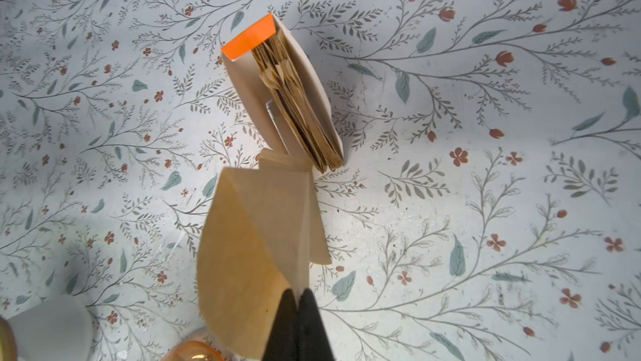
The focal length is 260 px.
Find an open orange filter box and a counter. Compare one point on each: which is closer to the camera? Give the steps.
Open orange filter box: at (251, 38), depth ≈ 21.7 cm
Counter: at (502, 171), depth ≈ 24.5 cm
Comparison: 21.7 < 24.5
Closer: open orange filter box
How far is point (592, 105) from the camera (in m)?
0.234
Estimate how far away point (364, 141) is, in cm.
28.7
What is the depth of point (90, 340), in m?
0.333
